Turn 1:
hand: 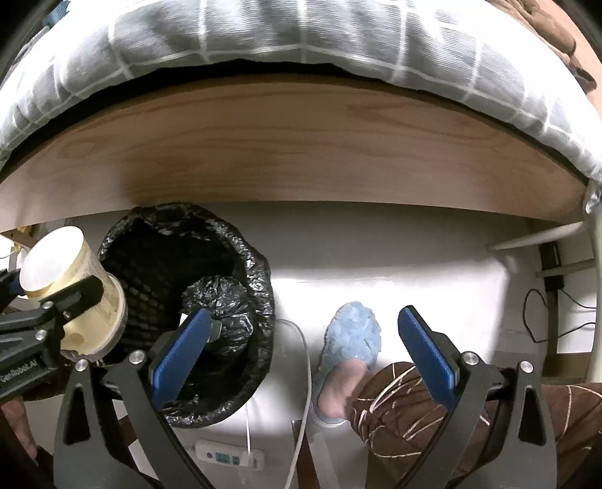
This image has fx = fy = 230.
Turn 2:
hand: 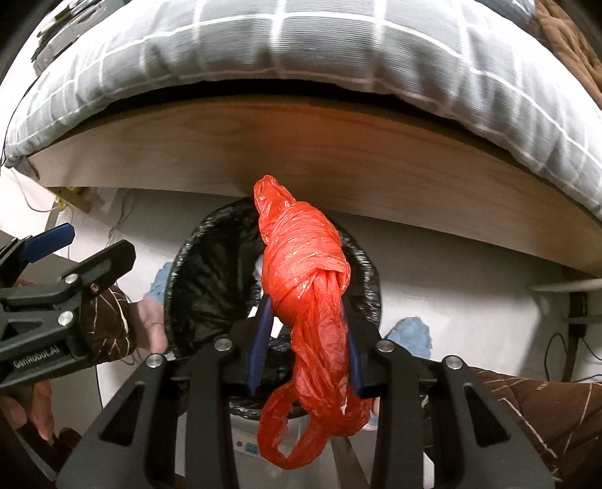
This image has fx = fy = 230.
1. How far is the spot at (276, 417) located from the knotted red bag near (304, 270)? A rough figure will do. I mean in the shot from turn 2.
Around 8 centimetres, point to point.
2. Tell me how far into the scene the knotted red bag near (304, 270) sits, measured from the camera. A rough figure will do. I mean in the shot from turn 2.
Its depth is about 11 centimetres.
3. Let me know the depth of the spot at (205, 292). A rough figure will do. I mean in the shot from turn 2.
I'd say 34 centimetres.
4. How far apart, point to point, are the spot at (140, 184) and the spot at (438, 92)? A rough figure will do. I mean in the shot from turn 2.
41 centimetres or so.
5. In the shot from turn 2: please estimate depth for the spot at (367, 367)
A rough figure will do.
It's about 7 centimetres away.
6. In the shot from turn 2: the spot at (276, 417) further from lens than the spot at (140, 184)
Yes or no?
No
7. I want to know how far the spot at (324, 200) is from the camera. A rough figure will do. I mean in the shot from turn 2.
28 centimetres from the camera.
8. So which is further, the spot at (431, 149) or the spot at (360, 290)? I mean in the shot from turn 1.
The spot at (360, 290) is further.
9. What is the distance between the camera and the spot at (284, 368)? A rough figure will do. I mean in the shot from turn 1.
44 centimetres from the camera.
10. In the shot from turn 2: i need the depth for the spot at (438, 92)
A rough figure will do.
9 centimetres.
